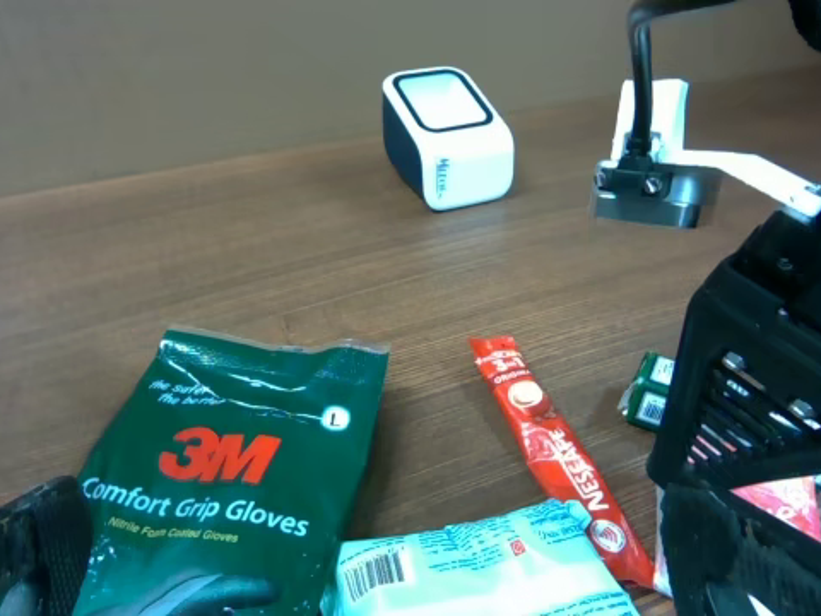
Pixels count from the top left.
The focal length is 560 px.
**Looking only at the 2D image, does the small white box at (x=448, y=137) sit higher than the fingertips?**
Yes

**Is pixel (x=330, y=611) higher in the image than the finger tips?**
No

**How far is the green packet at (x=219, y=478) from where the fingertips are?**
Approx. 17.9 centimeters

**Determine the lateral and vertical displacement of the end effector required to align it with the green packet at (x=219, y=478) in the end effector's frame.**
Left 7.3 centimeters, down 10.8 centimeters

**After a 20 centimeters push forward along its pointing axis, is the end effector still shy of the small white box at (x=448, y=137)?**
Yes

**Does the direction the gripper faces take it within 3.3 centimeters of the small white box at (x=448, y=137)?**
No

